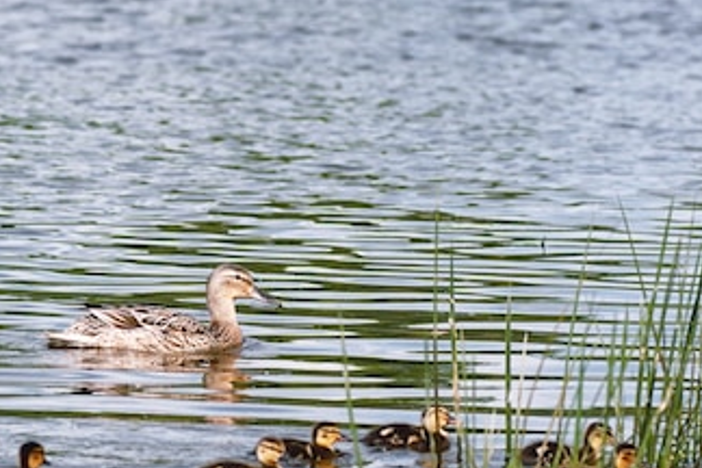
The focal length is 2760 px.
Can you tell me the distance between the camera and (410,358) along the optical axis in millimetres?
15692

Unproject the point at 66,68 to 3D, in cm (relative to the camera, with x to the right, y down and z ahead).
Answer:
(-354, -206, 3430)

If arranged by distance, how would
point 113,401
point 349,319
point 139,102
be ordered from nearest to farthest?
point 113,401
point 349,319
point 139,102

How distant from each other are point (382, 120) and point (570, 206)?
714 centimetres

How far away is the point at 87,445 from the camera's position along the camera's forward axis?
12.5 m

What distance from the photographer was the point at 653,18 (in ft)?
146

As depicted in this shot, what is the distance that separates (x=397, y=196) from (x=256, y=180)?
59.0 inches

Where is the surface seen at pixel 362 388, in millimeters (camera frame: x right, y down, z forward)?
(63, 822, 14660)

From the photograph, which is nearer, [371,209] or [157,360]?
[157,360]

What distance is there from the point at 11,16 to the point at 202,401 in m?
28.0

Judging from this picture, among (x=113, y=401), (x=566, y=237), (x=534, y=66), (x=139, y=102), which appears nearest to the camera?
(x=113, y=401)

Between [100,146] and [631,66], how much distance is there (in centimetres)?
1224

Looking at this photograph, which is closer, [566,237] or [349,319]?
[349,319]

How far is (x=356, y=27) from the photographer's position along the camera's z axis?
136 feet

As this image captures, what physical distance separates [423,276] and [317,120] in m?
10.8

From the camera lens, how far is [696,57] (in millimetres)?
38188

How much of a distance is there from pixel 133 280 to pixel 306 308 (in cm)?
148

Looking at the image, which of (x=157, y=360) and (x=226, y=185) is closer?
(x=157, y=360)

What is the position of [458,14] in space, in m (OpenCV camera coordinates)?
(1.72, -3.54, 44.65)

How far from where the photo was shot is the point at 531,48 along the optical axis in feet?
128

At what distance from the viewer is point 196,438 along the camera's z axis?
12.9m

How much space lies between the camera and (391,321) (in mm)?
16771

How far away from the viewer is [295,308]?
17543 mm
